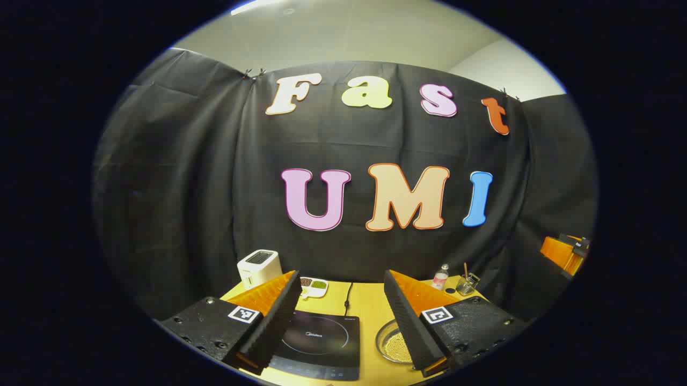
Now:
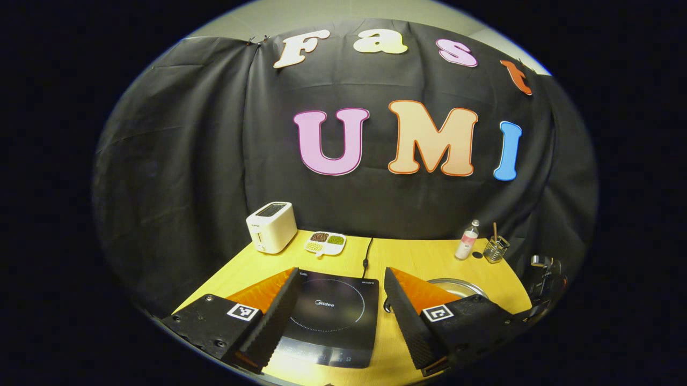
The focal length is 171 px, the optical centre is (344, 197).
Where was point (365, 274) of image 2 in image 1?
[346, 313]
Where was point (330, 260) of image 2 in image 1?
[314, 302]
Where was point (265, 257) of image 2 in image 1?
hidden
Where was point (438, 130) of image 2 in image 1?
[411, 190]
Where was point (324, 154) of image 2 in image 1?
[309, 211]
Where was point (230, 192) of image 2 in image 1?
[219, 235]
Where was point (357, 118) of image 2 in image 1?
[339, 181]
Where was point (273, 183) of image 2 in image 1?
[260, 234]
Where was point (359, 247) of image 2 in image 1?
[340, 291]
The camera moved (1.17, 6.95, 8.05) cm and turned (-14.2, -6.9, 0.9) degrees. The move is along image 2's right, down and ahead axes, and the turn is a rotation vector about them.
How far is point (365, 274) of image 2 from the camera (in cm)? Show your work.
Same point in image 1: (346, 313)
Lens distortion: too large to triangulate
Depth by eye ~ 49.1 cm
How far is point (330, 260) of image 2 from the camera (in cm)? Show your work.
Same point in image 1: (314, 302)
Lens distortion: too large to triangulate
Depth by eye ~ 55.9 cm
